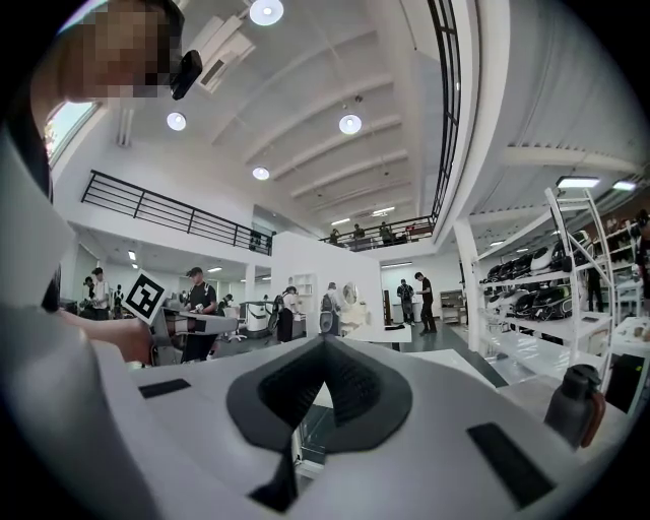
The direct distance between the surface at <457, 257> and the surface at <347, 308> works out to 4.11 m.
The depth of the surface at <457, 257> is 4.25 m.
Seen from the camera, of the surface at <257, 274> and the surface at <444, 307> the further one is the surface at <257, 274>.
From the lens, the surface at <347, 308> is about 3.80 m away.
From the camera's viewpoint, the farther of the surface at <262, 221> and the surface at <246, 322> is the surface at <262, 221>.
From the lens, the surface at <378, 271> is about 3.79 m away.
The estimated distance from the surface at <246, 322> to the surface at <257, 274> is 2.18 m.
